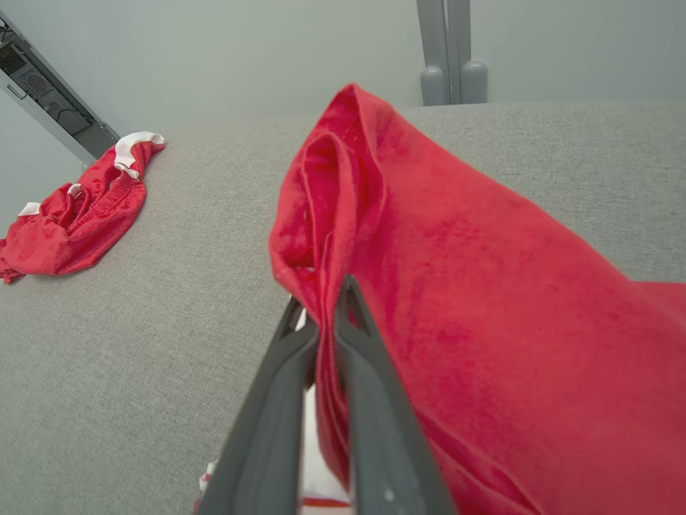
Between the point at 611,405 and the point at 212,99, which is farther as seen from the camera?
the point at 212,99

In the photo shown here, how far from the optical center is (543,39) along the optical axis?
1.709 feet

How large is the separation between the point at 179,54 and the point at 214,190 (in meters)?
0.581

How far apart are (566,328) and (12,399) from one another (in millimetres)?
444

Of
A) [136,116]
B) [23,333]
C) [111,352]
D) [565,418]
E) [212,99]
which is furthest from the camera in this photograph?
[136,116]

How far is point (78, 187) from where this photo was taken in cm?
41.3

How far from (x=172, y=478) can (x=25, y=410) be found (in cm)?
18.8

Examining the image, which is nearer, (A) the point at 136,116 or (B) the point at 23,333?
(B) the point at 23,333

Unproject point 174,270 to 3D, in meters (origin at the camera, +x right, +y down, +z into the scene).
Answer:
(-0.154, 0.012, 0.310)

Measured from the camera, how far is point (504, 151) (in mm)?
292

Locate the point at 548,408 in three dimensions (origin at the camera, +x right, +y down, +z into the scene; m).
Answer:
(0.094, 0.069, 0.168)

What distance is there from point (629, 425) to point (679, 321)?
0.059 m

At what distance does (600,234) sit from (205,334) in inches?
10.72

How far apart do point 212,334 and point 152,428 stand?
0.075 meters

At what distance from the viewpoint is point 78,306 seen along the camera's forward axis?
327 millimetres

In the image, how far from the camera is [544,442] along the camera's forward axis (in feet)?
0.525

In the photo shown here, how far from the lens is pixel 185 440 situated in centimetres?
22.1

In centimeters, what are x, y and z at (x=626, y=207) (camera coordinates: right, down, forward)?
(17.8, -3.1, 23.3)

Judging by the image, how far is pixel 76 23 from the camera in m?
0.750

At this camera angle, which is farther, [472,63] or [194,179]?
[472,63]

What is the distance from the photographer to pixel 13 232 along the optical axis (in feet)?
1.290

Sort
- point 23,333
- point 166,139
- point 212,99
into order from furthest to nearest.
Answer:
point 212,99 → point 166,139 → point 23,333

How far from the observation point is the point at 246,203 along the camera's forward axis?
1.102 ft
